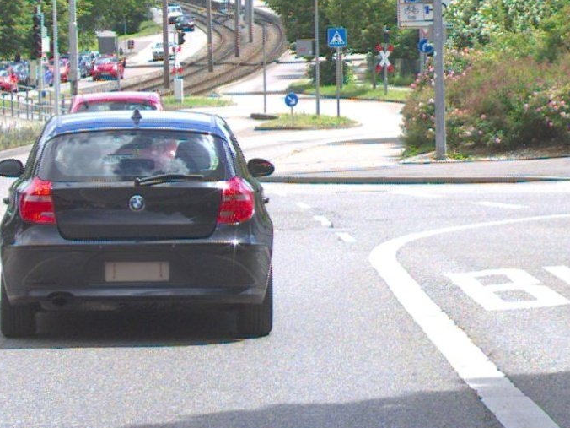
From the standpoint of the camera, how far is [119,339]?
1791 centimetres

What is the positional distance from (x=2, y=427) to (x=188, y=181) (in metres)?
3.99

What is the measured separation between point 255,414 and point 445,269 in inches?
403

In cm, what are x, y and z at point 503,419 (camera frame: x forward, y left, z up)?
(1355, -103, -96)

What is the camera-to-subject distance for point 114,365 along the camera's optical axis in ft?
53.1

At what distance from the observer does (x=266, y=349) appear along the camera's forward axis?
17.3m

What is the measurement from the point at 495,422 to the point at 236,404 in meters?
1.50

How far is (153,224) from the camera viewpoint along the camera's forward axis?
17013 millimetres

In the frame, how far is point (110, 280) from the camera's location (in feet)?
54.6

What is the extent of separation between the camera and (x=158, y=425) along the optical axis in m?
13.3

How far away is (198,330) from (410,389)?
382 cm

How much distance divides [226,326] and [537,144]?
27830 mm

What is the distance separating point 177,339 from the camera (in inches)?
704

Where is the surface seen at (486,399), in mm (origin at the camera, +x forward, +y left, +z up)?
(14467, -1009, -923)

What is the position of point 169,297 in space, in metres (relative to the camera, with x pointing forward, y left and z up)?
(16.99, 0.68, -0.49)

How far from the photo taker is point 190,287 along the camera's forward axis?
1705cm

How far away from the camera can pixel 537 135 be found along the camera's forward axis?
153ft
